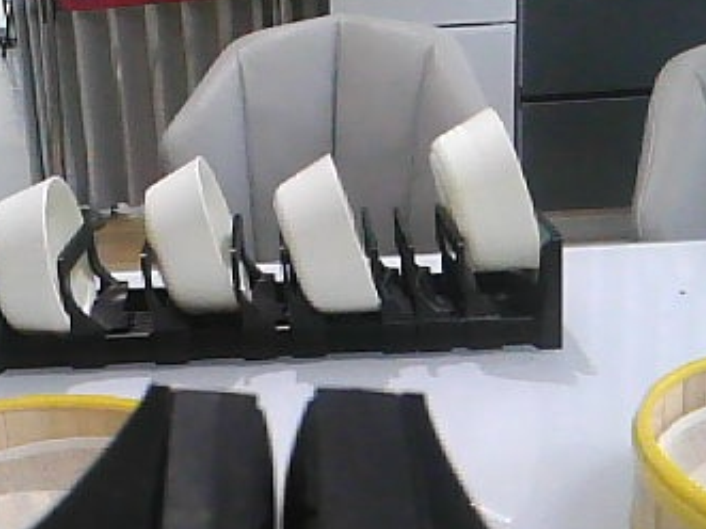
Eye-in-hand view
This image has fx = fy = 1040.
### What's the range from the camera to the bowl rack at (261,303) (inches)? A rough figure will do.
Approximately 30 in.

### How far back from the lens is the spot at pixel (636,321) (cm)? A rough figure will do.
The camera is 77 cm from the spot at pixel (636,321).

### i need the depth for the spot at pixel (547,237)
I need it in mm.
Around 705 mm.

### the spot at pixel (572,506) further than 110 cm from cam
no

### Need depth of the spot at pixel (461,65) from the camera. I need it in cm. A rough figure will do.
150 cm.

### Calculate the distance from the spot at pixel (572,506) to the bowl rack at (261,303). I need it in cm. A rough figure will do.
About 29 cm apart.

